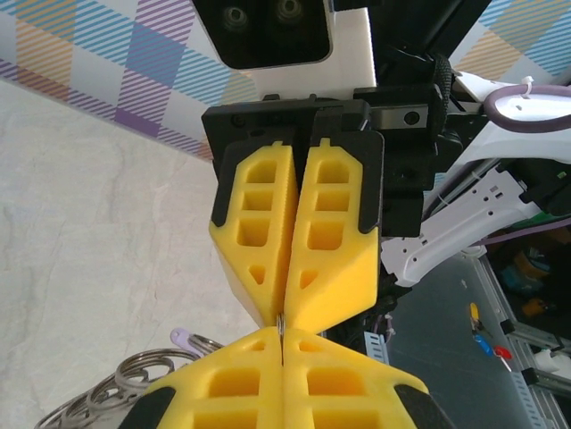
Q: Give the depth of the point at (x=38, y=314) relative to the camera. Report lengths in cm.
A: 39.4 cm.
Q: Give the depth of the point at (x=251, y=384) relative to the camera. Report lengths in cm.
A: 7.2 cm.
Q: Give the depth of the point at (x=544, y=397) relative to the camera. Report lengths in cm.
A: 72.7 cm.
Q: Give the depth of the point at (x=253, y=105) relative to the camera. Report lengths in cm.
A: 14.7 cm.
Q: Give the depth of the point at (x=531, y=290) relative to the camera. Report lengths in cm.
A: 260.3 cm.
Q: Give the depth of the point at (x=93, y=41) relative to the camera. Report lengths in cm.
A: 60.3 cm.
